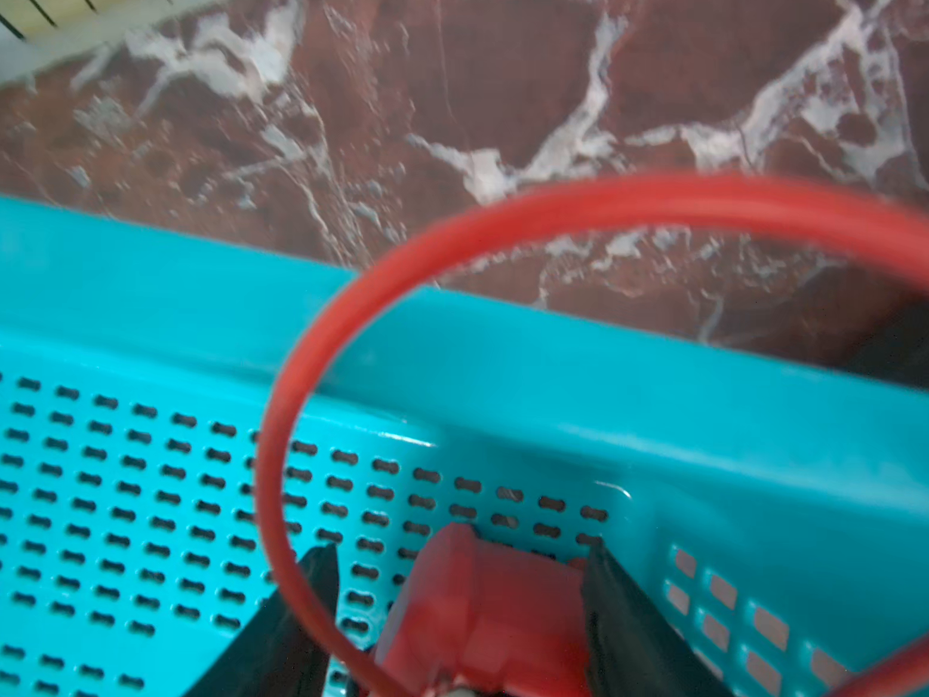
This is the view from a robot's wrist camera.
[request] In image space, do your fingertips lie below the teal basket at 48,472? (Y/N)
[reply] Y
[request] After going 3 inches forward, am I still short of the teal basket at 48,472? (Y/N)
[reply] N
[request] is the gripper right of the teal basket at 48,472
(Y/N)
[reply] Y
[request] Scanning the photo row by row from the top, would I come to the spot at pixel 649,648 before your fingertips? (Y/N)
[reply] N
